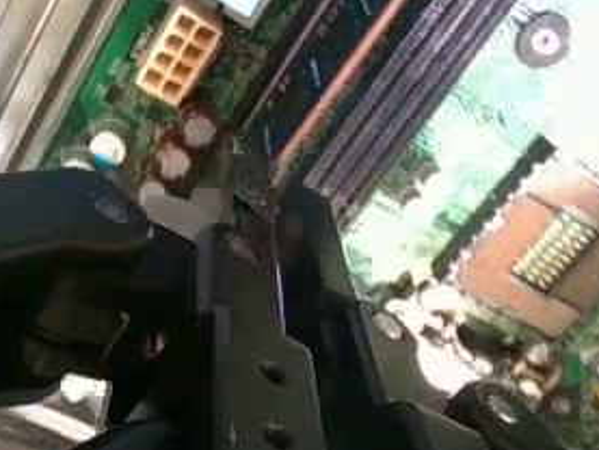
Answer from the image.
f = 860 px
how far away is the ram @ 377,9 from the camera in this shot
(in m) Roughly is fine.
Somewhere near 0.14 metres.

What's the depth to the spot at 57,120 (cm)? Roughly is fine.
It's 19 centimetres away.

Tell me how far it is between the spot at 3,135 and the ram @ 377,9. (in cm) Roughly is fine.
Roughly 10 centimetres.

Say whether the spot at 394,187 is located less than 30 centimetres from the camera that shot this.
Yes.

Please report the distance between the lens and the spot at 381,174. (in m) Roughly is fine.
Estimated at 0.19 metres.

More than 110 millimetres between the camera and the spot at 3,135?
Yes.

